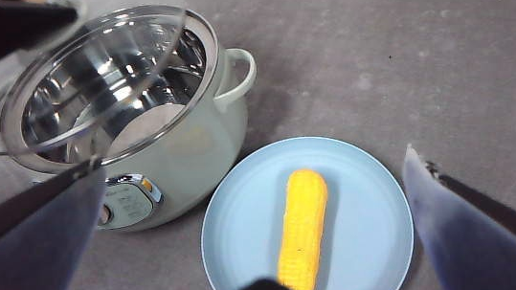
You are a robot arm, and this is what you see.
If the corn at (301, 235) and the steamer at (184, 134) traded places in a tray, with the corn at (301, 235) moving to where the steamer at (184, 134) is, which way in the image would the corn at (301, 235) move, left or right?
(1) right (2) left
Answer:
(2) left
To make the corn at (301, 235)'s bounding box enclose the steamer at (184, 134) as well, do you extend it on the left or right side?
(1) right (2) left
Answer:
(2) left
